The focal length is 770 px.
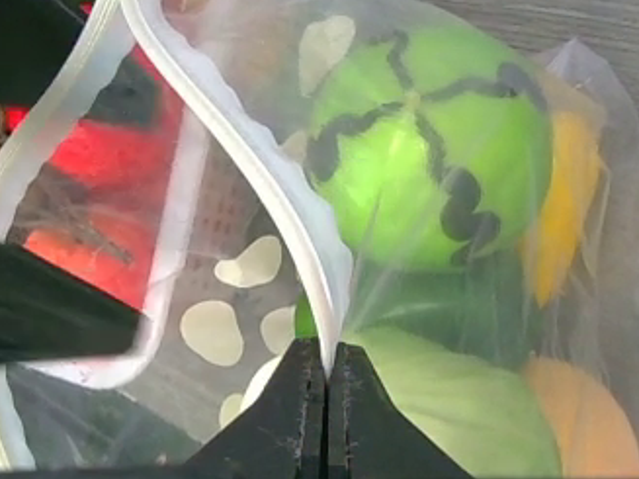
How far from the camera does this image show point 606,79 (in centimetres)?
34.7

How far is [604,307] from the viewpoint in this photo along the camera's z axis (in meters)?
0.314

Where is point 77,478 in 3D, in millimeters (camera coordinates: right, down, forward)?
(-11, 11, 35)

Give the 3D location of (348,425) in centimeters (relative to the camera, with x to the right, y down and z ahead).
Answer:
(0.4, 2.4, 9.7)

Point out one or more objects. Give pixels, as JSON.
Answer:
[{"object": "zipper", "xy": [229, 131]}]

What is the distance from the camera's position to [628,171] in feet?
1.083

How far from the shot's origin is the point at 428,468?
3.28 inches

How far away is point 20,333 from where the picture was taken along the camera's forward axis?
0.548 feet

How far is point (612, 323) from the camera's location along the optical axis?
31.6cm

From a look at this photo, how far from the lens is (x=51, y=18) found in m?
0.196

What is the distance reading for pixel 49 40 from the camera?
0.661ft
